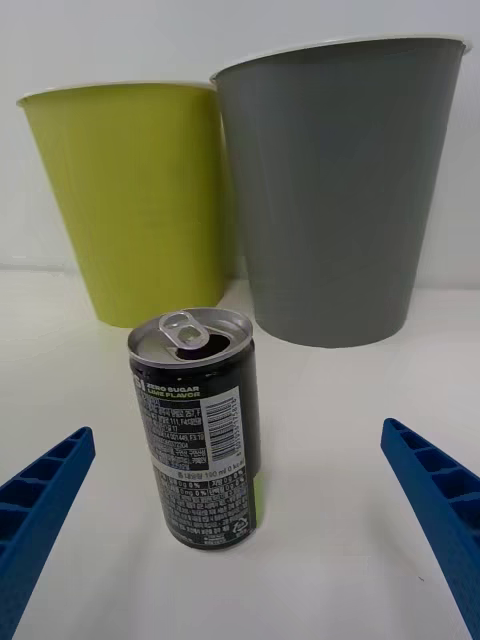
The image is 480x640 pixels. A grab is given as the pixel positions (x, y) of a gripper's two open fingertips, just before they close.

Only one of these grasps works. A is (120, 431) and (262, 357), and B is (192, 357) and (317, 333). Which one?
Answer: A

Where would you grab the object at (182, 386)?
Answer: [[112, 403], [281, 377]]

